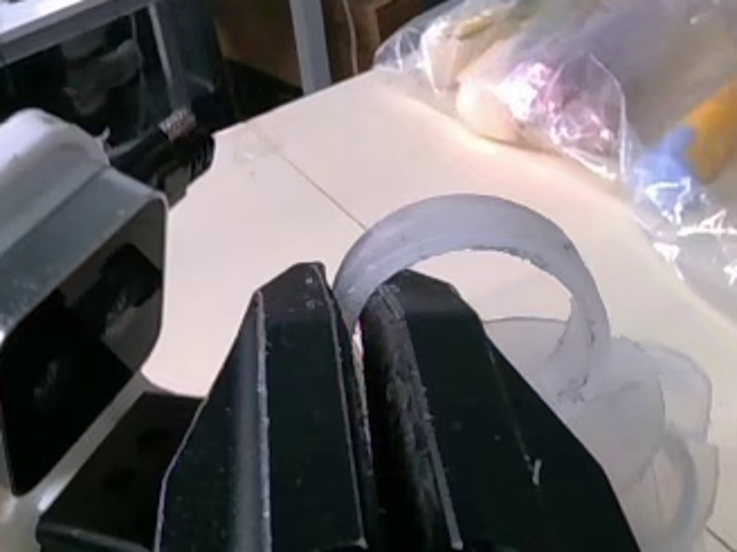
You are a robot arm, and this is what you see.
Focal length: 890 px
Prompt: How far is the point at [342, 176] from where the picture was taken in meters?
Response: 0.607

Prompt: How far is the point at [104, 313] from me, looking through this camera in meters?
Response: 0.135

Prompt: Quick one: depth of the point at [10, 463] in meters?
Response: 0.127

